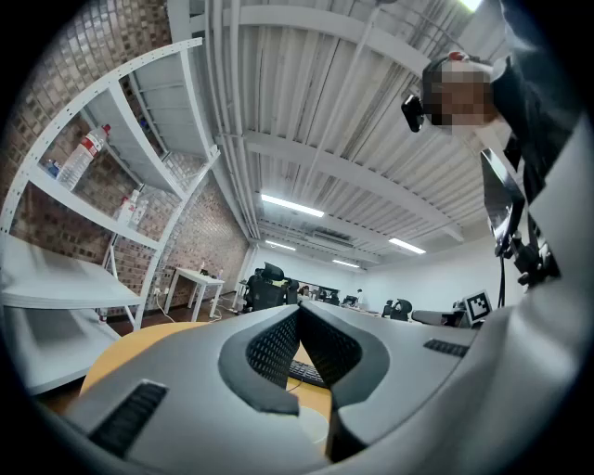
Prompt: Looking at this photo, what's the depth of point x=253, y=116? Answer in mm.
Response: 1506 millimeters

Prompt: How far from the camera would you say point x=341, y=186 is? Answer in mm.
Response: 2428 millimeters

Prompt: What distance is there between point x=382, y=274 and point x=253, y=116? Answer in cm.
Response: 530.7 centimeters

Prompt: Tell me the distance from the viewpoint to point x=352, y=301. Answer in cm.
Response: 411.0 centimeters

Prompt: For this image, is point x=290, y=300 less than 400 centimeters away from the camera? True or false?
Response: true

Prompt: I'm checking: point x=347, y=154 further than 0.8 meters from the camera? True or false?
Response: true

